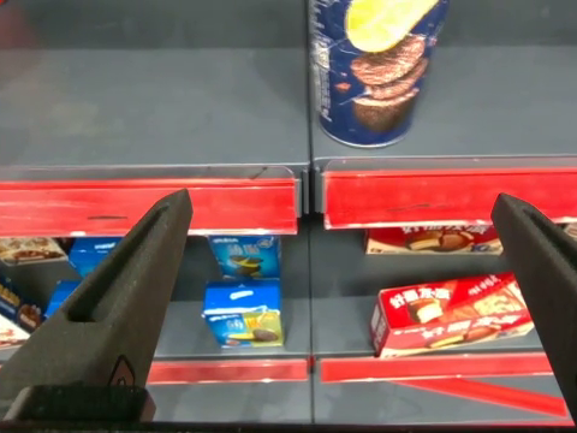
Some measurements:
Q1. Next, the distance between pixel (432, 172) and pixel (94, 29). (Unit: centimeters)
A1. 32.7

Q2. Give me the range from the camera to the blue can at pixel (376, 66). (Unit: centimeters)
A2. 21.1

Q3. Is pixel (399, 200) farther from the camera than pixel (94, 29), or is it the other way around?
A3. pixel (94, 29)

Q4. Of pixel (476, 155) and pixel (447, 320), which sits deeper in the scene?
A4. pixel (447, 320)

